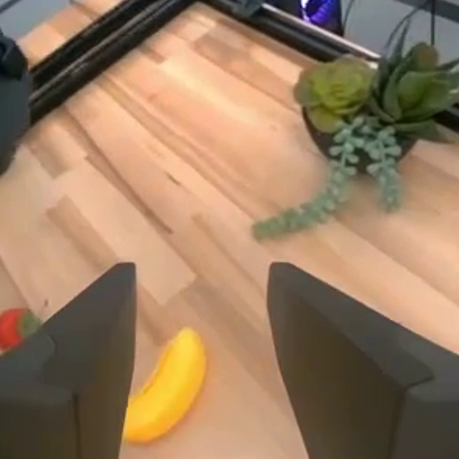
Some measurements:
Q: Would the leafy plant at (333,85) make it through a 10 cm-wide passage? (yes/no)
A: Yes
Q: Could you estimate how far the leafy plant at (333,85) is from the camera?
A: Approximately 41.0 cm
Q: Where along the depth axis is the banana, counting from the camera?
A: Approximately 35.5 cm
